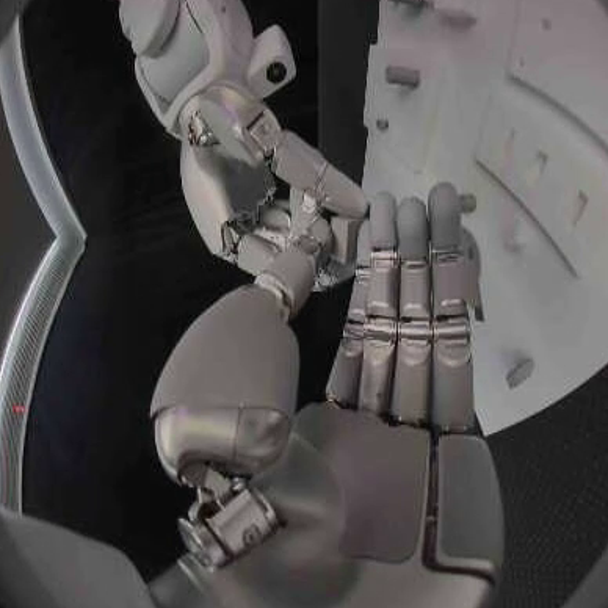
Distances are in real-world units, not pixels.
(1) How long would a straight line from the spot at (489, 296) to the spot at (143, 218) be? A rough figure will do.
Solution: 171 cm.
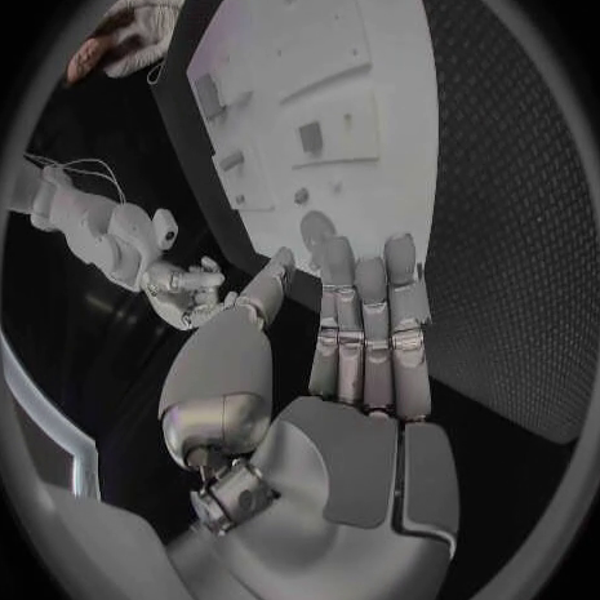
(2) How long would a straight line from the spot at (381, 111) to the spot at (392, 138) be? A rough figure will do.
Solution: 2 cm.
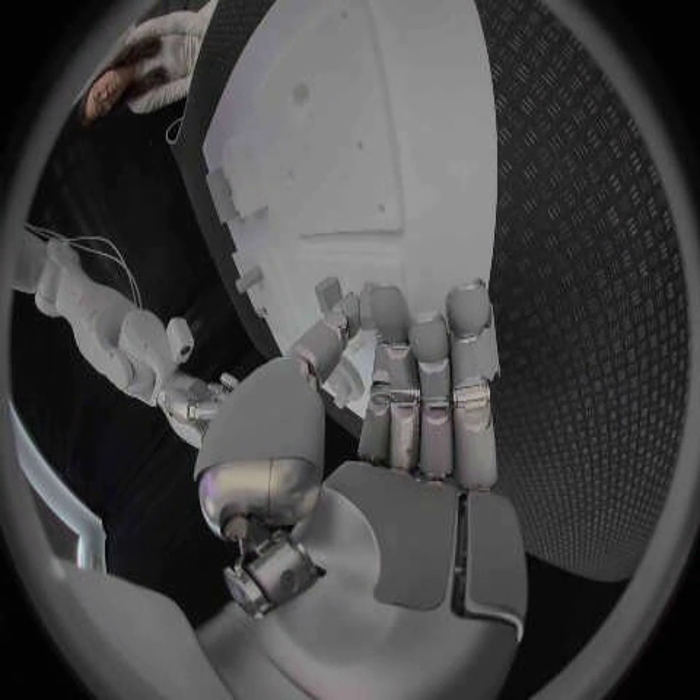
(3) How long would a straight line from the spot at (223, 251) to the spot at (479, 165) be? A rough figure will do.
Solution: 50 cm.
